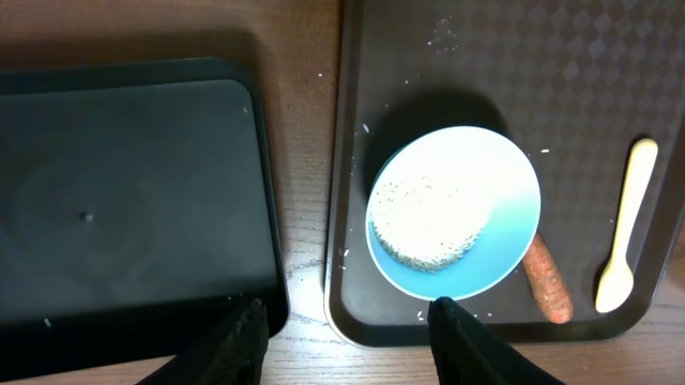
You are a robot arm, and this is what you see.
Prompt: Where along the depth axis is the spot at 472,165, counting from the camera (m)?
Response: 0.253 m

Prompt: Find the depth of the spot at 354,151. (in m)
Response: 0.253 m

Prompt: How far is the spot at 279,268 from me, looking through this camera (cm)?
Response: 26.6 cm

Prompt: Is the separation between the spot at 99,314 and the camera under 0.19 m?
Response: No

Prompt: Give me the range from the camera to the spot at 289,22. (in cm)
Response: 22.7 cm

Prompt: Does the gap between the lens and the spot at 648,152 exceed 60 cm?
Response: No

